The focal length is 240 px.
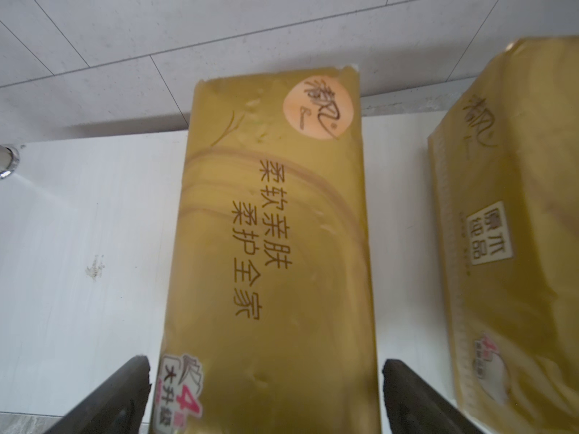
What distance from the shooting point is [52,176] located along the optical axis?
19.0 centimetres

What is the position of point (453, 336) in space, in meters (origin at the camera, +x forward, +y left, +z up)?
(0.145, -0.091, -0.063)

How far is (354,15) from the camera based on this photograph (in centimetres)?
22.9

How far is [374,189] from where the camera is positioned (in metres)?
0.181

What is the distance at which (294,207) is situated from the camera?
0.085 metres

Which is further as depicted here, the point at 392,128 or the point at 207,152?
the point at 392,128

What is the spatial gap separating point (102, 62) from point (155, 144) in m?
0.106

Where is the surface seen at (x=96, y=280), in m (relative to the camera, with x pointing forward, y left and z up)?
(0.164, 0.143, -0.043)

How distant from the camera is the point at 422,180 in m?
0.183

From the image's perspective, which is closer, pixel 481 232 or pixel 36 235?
pixel 481 232

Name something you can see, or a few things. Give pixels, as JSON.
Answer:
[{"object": "gold pack", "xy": [273, 244]}]

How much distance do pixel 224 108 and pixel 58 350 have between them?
19.3cm

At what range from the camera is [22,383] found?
0.473 ft

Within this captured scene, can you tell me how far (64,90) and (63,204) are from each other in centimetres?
13.3

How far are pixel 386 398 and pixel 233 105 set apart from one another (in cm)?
12.0

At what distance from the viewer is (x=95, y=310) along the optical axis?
158 millimetres

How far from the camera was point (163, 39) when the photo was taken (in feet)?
0.704

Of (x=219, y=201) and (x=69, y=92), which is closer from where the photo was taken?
(x=219, y=201)
